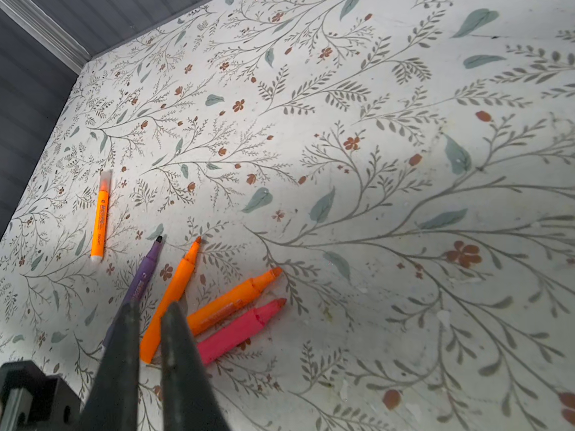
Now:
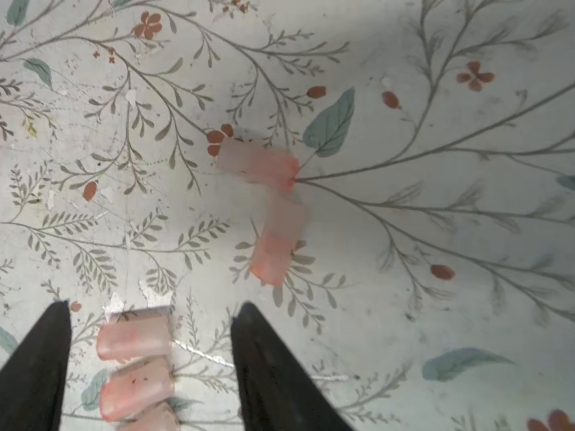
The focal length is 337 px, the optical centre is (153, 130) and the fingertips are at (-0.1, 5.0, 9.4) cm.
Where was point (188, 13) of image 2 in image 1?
[516, 253]
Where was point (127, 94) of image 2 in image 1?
[438, 313]
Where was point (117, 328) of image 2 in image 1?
out of view
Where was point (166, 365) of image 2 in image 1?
out of view
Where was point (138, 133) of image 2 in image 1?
[454, 358]
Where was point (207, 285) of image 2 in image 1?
out of view
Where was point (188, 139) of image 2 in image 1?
[528, 389]
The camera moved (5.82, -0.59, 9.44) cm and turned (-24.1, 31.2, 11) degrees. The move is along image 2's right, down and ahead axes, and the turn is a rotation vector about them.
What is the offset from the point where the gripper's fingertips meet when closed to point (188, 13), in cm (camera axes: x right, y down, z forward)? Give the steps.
In image 1: (516, 253)
Lens distortion: small
Corrected for the turn = (516, 253) rotated by (24.1, -31.2, -11) degrees = (245, 55)
Parallax in x = 245 − 188 = 57 px
Pixels from centre = 245 − 153 = 92 px
Depth = (focal length × move right − pixels from centre × move ahead) ÷ parallax = (337 × 5.82 − 92 × 9.44) ÷ 57 = (1961.34 − 868.48) ÷ 57 = 1092.86 ÷ 57 = 19.2 cm
Right of the camera ≈ 2.0 cm
Down from the camera ≈ -6.2 cm
Offset = (right, down, depth) − fingertips = (2.0, -6.2, 19.2) − (-0.1, 5.0, 9.4) = (2.1, -11.2, 9.8) cm
If I closed now, would that point be between the fingertips? no
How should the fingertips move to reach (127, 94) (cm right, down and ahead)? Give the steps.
In image 1: (438, 313)
Lens distortion: small
Corrected for the turn = (438, 313) rotated by (24.1, -31.2, -11) degrees = (203, 108)
Parallax in x = 203 − 127 = 76 px
Pixels from centre = 203 − 153 = 50 px
Depth = (focal length × move right − pixels from centre × move ahead) ÷ parallax = (337 × 5.82 − 50 × 9.44) ÷ 76 = (1961.34 − 472) ÷ 76 = 1489.34 ÷ 76 = 19.6 cm
Right of the camera ≈ -1.5 cm
Down from the camera ≈ -1.9 cm
Offset = (right, down, depth) − fingertips = (-1.5, -1.9, 19.6) − (-0.1, 5.0, 9.4) = (-1.4, -6.9, 10.2) cm
If I closed now, would that point be between the fingertips? no
